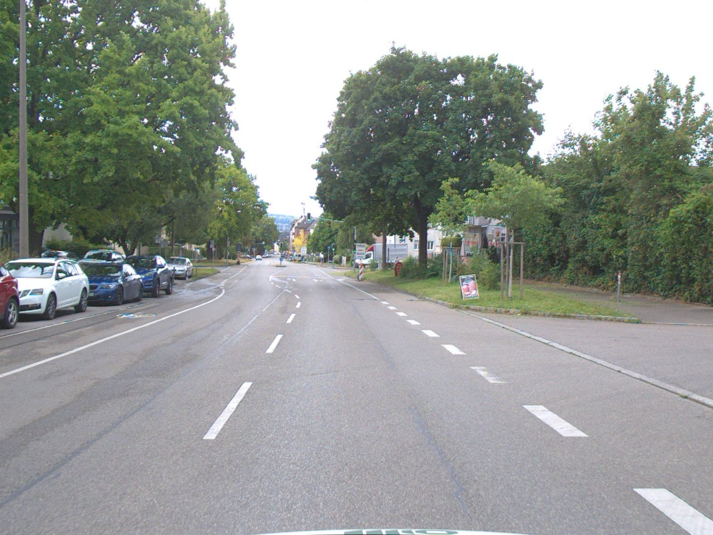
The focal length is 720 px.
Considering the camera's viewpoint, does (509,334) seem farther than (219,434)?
Yes

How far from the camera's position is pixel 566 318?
19592 millimetres

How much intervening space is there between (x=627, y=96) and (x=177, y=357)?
20712 millimetres

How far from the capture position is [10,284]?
15364 millimetres

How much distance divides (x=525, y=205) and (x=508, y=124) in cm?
1829

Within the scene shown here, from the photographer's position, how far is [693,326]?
17.0m

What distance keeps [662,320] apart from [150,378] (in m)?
13.8

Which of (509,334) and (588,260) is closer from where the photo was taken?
(509,334)

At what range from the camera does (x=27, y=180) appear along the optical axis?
23707mm

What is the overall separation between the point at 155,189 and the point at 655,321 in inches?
1173

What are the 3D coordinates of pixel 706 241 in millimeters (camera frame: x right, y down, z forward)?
(10062, -707, 20610)

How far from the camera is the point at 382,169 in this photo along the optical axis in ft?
145

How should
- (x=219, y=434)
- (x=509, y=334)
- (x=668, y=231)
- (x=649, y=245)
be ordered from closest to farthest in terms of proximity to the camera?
(x=219, y=434)
(x=509, y=334)
(x=668, y=231)
(x=649, y=245)

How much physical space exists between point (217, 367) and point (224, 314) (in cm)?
1010

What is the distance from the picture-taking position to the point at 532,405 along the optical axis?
7980mm

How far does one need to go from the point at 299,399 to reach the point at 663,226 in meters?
18.5

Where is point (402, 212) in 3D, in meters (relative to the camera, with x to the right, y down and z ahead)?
(3.49, -3.97, 55.02)

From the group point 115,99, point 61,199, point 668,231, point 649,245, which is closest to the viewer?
point 668,231

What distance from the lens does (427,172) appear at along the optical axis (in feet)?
156

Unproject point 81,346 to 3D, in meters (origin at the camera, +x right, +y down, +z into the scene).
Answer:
(-4.94, 1.35, 12.99)

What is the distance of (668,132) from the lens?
2343cm

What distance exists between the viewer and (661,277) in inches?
952

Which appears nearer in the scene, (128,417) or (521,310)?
(128,417)
